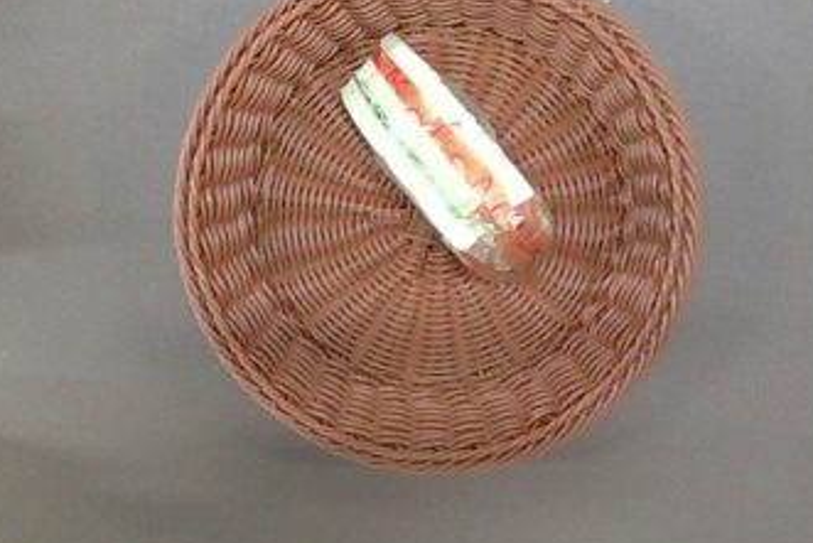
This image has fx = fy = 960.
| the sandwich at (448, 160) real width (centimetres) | 5.1 |
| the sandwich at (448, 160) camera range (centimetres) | 47.2 |
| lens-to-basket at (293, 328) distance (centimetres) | 58.5 |
